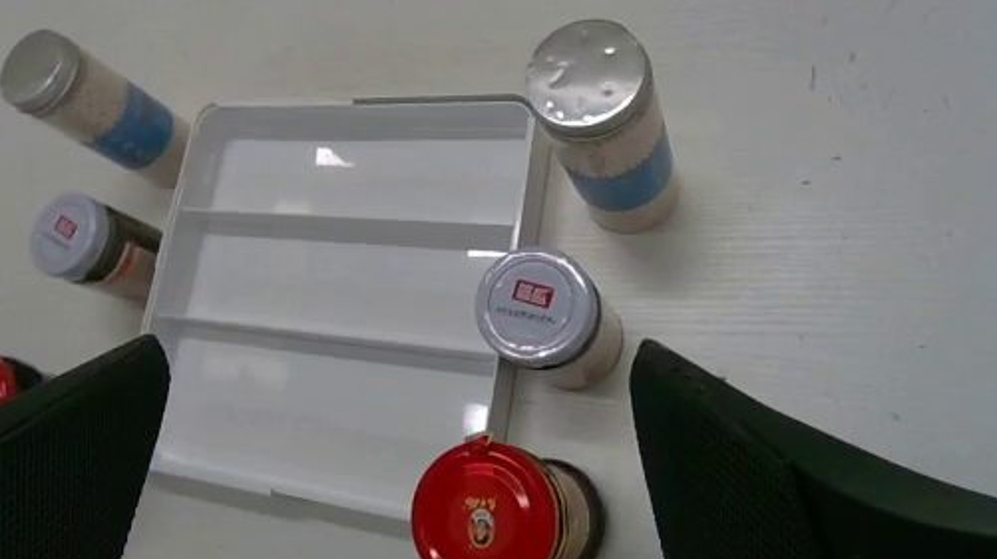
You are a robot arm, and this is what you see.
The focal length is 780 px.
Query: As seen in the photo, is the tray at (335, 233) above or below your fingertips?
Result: In the photo, the tray at (335, 233) is above the fingertips.
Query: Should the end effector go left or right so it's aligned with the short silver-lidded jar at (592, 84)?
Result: My answer: right.
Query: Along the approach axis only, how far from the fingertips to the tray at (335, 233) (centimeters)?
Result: It's 28.9 cm.
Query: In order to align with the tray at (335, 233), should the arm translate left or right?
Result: Confirmed: left.
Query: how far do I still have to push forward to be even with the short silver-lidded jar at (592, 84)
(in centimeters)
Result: Close to 20.8 cm.
